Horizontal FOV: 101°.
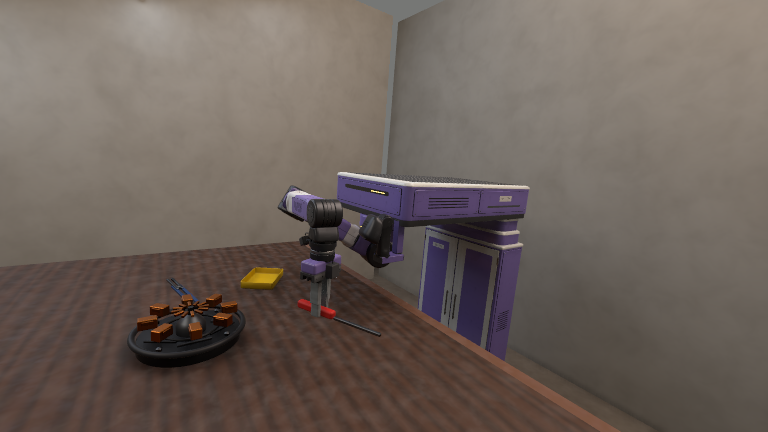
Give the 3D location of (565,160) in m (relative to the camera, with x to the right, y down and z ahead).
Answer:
(1.143, -0.350, 2.017)

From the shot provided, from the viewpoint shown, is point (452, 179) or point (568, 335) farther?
point (568, 335)

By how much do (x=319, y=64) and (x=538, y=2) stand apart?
172.1cm

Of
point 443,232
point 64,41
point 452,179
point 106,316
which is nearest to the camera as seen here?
point 106,316

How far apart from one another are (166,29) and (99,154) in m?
0.93

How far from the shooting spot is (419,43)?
9.920 feet

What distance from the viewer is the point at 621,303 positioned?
71.10 inches

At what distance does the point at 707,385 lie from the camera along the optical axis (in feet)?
5.05

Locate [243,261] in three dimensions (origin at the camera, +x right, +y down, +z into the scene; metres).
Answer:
(-0.710, 0.230, 1.618)

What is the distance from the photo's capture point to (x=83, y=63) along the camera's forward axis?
1932 millimetres

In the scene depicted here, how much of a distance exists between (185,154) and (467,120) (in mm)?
2166

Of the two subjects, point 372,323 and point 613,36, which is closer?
point 372,323

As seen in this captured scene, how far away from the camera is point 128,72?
206.0 centimetres

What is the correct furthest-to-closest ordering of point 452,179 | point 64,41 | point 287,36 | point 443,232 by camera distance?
1. point 287,36
2. point 64,41
3. point 443,232
4. point 452,179

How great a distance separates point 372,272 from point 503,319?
7.031ft

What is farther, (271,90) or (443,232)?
(271,90)

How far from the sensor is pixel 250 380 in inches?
30.74

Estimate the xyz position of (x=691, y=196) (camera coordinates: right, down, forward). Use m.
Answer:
(1.497, -0.095, 1.558)

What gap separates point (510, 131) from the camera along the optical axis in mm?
2311

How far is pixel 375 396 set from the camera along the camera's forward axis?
76.0cm

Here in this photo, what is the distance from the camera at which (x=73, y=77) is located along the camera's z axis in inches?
75.52

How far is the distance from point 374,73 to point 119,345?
291.5cm

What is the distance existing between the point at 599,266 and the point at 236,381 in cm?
197.4
